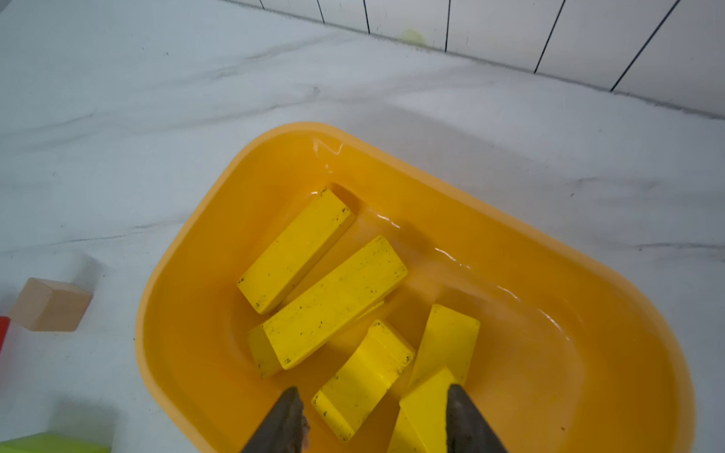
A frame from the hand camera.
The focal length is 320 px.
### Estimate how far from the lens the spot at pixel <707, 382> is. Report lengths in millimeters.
171 millimeters

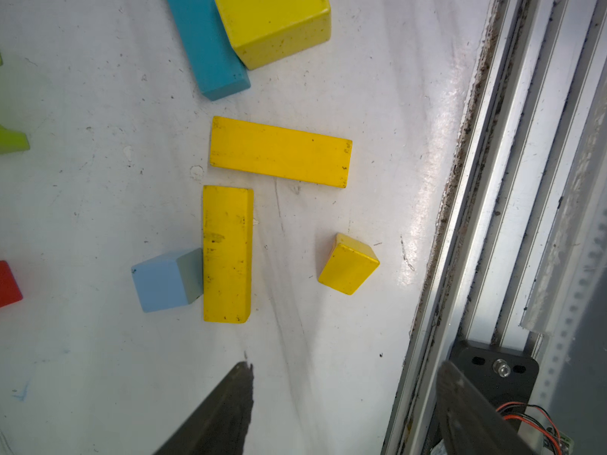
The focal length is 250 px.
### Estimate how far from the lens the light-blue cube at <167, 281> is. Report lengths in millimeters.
171 millimeters

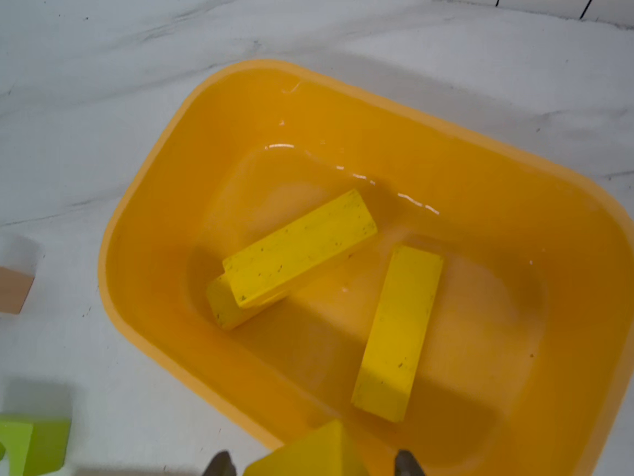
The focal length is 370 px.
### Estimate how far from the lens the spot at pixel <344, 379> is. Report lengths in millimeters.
216 millimeters

